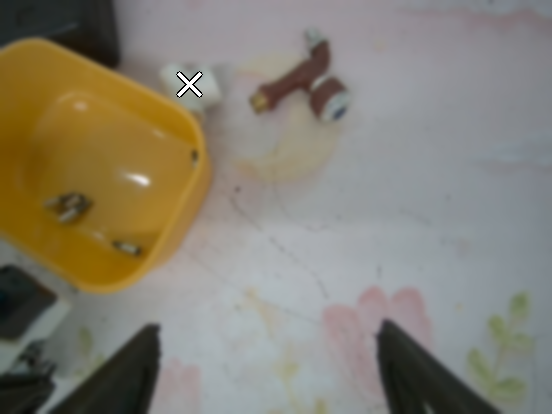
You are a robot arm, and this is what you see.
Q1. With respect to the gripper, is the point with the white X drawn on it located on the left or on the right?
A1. Left.

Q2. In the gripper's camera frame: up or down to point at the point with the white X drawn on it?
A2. Up.

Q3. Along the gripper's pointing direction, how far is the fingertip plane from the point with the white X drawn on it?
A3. 0.204 m.

